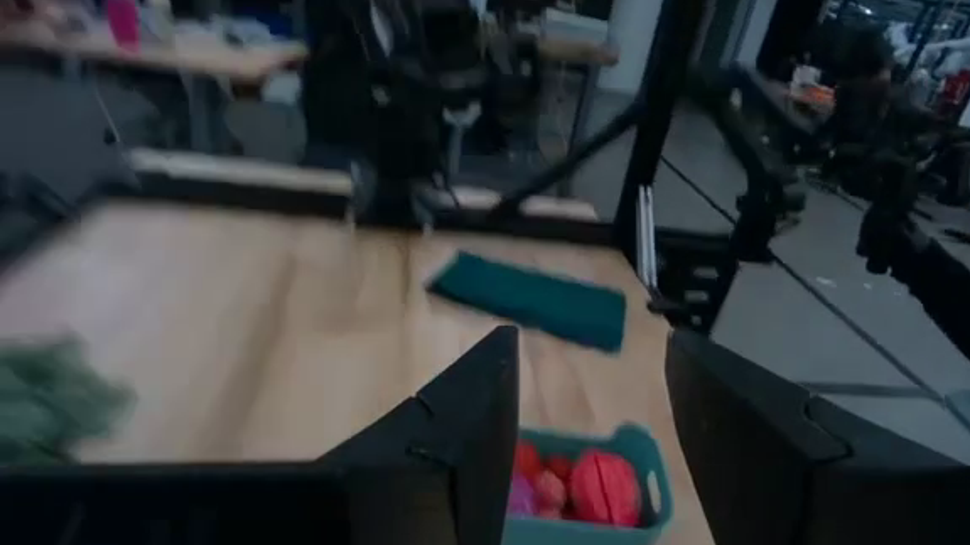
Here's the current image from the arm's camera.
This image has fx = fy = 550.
- What does the small red ball @ x=604, y=491 measure across?
(a) 4.7 cm
(b) 9.4 cm
(c) 2.3 cm
(d) 18.9 cm
- a
